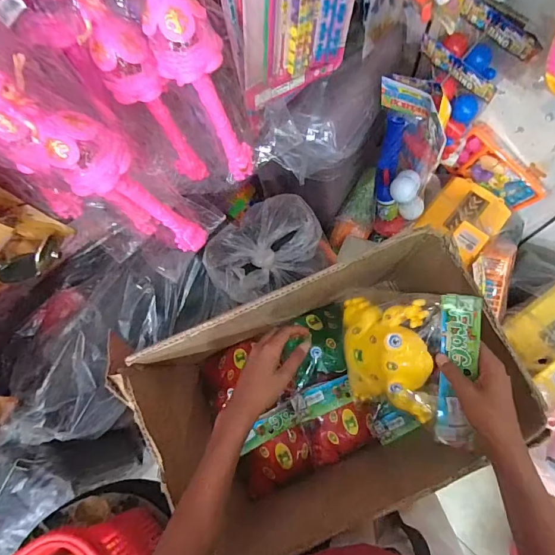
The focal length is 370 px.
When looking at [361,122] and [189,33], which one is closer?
[189,33]

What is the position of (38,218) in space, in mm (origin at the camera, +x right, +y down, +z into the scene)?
(-389, -97, 678)

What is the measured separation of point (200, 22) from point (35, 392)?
76.3 cm

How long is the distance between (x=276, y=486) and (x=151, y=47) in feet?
2.257

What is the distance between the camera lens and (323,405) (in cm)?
61.8

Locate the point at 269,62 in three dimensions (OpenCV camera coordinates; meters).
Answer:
(-0.006, -0.331, 0.585)

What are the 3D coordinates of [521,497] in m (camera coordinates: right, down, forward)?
(0.243, 0.218, 0.341)

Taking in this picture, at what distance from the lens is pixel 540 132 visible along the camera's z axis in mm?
902

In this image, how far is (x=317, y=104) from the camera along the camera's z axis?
2.694 feet

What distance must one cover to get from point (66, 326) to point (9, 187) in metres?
0.351

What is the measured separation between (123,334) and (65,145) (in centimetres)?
57.6

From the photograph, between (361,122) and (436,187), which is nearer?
(361,122)

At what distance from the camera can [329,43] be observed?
631 mm

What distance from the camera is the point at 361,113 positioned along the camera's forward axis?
33.51 inches

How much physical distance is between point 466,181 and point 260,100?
745 millimetres

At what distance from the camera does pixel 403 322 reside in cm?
49.0

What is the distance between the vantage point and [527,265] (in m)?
1.056

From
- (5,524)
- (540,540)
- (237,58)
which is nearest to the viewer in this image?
(540,540)

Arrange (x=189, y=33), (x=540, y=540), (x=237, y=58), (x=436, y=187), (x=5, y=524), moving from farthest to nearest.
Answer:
(x=436, y=187) → (x=5, y=524) → (x=237, y=58) → (x=189, y=33) → (x=540, y=540)

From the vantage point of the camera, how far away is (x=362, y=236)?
3.723ft

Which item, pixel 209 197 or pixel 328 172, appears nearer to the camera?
pixel 328 172

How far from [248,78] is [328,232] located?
654 millimetres

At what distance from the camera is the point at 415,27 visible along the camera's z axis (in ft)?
3.144
